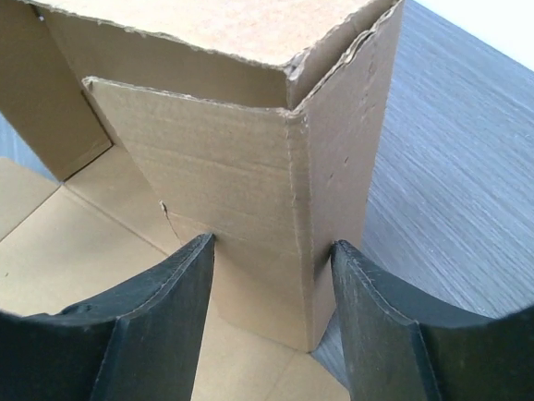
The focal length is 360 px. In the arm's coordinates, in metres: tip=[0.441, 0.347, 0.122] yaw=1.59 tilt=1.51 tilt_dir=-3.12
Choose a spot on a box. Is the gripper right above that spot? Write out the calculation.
Box: at (224, 103)
Where the gripper would land: (270, 245)
Offset right in the image ~ -0.003 m
Offset up in the image ~ -0.006 m (measured parallel to the ground, though from here the point appears above the landing spot)
Image right, in the arm's axes = (cos(yaw), sin(yaw)) = (cos(1.59), sin(1.59)) = (-0.019, 1.000)
Image up, in the arm's axes = (-sin(yaw), cos(yaw)) = (-1.000, -0.019)
Move = offset right * image right + offset up * image up = -0.003 * (-0.019, 1.000) + (-0.006) * (-1.000, -0.019) = (0.006, -0.003) m
Goal = tip + move = (0.441, 0.347) + (0.006, -0.003) = (0.447, 0.344) m
Distance to move = sqrt(0.006**2 + (-0.003)**2) = 0.007 m
Lined up (within 0.02 m)? 0.007 < 0.02, so yes
